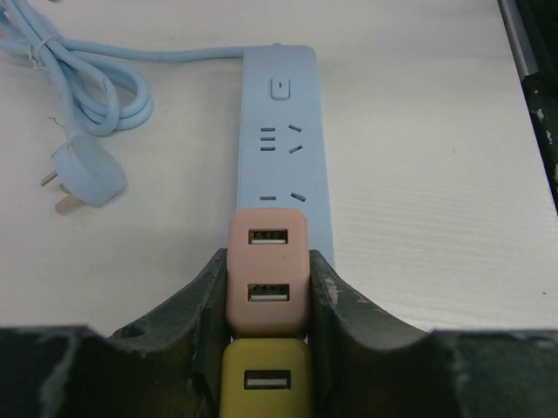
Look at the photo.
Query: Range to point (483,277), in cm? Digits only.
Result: 19.0
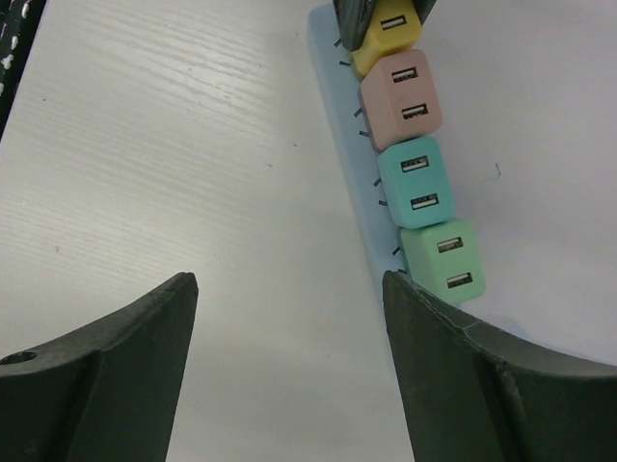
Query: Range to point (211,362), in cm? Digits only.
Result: 26.5
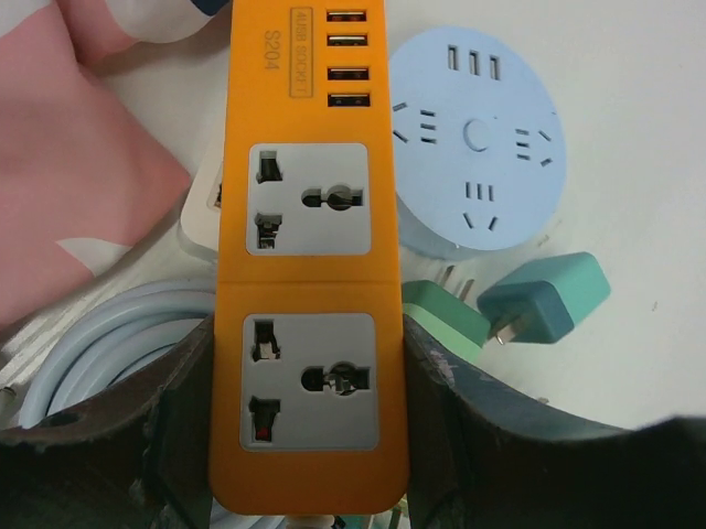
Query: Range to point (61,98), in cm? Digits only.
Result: 14.4
